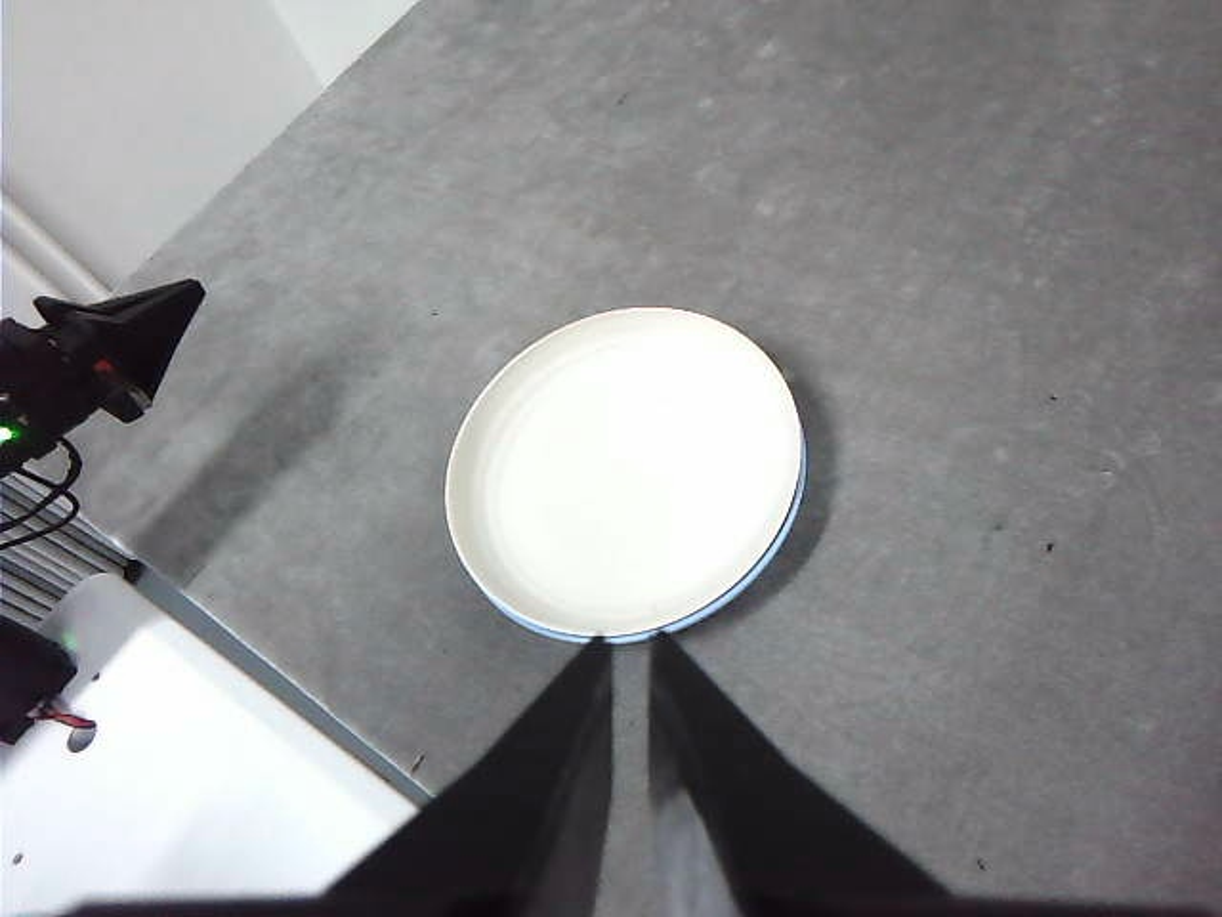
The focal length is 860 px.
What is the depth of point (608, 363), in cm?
53.4
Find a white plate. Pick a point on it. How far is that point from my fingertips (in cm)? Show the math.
Where the fingertips would meet: at (633, 662), depth: about 12.3 cm
White plate: at (625, 472), depth: about 49.0 cm
Forward = object depth - fingertip depth = 49.0 - 12.3 = 36.7 cm
Right of the fingertips: about -0.2 cm
Down from the fingertips: about -2.0 cm
Straight-line distance = sqrt(forward^2 + right^2 + down^2) = sqrt(36.7^2 + (-0.2)^2 + (-2.0)^2) = 36.8 cm
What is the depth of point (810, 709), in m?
0.40
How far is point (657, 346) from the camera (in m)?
0.52
